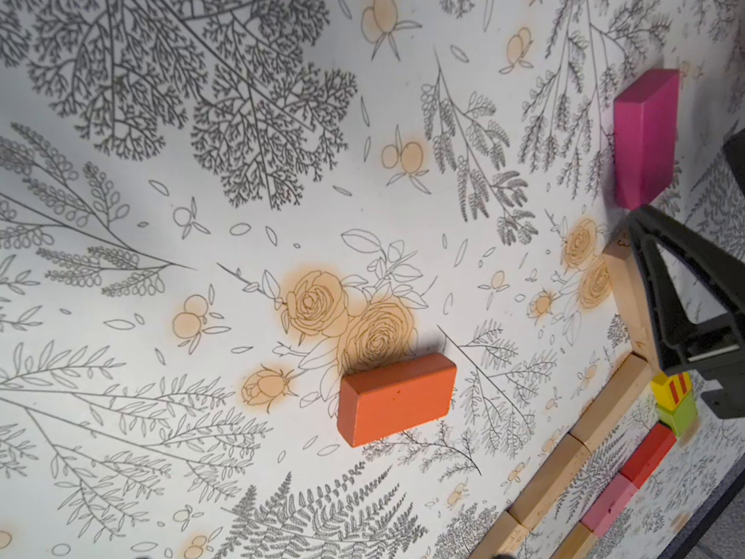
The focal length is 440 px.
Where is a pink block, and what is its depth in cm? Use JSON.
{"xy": [645, 110], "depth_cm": 21.2}
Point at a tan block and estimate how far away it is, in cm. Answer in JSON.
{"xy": [504, 536], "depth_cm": 33.9}
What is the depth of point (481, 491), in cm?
31.6
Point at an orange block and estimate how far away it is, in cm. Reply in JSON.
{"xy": [395, 397], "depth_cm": 20.8}
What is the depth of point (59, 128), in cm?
12.0
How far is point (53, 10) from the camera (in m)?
0.11
